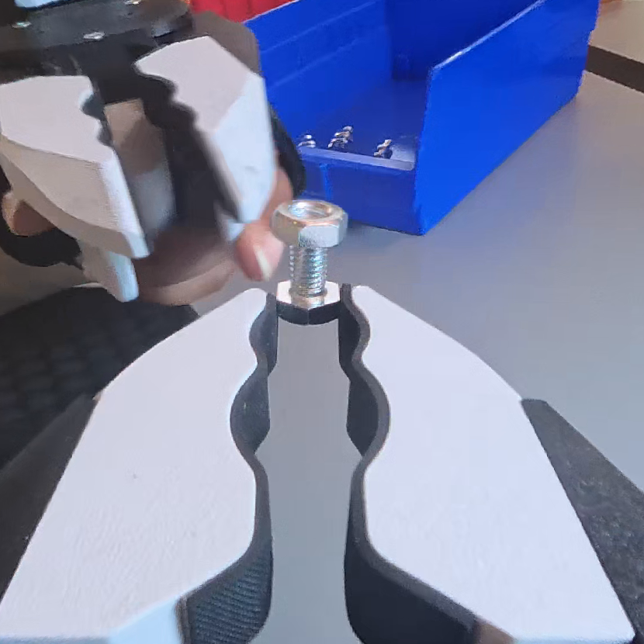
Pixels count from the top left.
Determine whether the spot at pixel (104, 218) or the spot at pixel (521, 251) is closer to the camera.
spot at pixel (104, 218)

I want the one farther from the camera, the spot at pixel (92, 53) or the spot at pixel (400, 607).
spot at pixel (92, 53)

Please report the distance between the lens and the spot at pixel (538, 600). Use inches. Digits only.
2.6

